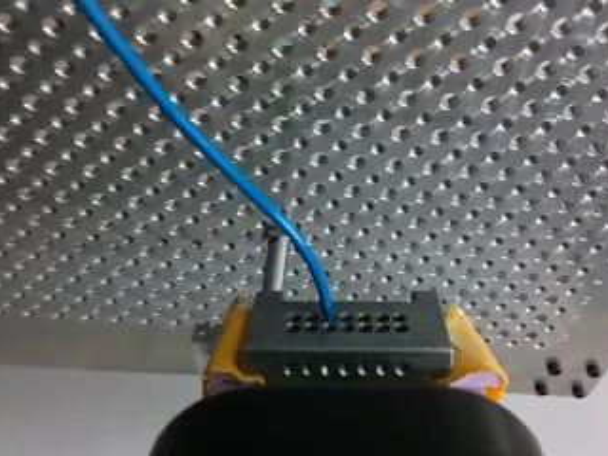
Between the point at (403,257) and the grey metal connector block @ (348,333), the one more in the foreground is the grey metal connector block @ (348,333).
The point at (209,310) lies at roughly 15.6 inches from the camera.
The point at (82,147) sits 12.1 inches from the camera.
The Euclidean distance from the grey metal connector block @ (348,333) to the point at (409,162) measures 7.6 inches.
